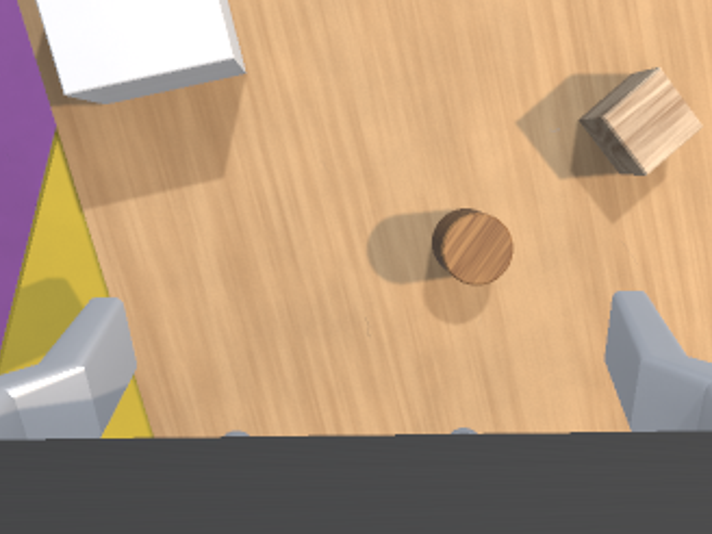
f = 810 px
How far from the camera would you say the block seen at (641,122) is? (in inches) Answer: Close to 10.7 inches.
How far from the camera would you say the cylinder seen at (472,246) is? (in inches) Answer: Close to 10.8 inches.
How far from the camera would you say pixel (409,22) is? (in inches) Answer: Close to 11.3 inches.
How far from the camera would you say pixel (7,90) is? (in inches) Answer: Close to 41.7 inches.
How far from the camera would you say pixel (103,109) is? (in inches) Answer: Close to 11.3 inches.
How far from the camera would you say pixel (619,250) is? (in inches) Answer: Close to 11.9 inches.
